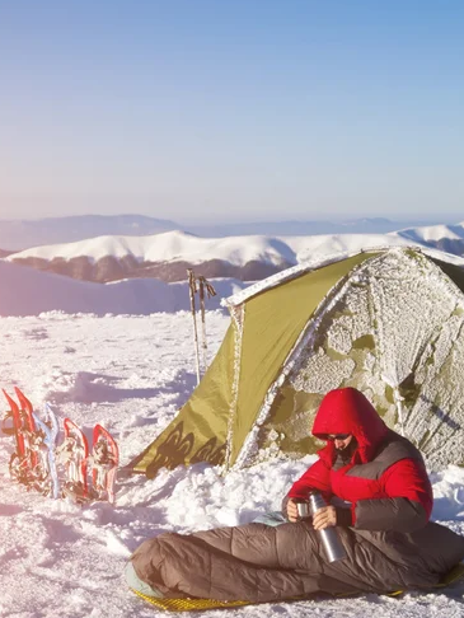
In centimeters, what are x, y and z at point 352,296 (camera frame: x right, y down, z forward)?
(112, -11, 659)

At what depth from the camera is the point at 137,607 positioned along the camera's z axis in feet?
13.4

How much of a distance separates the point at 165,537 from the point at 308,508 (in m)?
0.88

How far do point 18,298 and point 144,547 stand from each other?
2441 centimetres

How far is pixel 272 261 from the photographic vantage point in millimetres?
45175

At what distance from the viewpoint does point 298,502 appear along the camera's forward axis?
13.8 ft

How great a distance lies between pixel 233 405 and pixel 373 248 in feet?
6.60

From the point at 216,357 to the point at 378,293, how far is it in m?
1.80

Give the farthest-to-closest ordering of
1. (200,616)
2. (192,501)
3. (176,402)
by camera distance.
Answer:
(176,402)
(192,501)
(200,616)

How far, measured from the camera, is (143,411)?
9244mm

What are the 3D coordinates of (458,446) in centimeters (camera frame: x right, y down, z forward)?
(204, 124, 641)

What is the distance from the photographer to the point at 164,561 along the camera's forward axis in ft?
13.6

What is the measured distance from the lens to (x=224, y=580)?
13.4 ft

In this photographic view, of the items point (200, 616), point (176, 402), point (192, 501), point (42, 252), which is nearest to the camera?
point (200, 616)

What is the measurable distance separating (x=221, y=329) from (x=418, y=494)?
40.9ft

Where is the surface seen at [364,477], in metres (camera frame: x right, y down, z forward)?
(0.77, 0.98, 4.14)

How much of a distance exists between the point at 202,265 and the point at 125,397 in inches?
1355

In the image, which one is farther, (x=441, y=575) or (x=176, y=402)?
(x=176, y=402)

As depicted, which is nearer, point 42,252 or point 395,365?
point 395,365

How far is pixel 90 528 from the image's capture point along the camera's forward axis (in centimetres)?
531

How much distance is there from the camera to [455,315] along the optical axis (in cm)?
645

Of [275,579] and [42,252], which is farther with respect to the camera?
[42,252]

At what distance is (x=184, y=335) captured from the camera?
1652cm
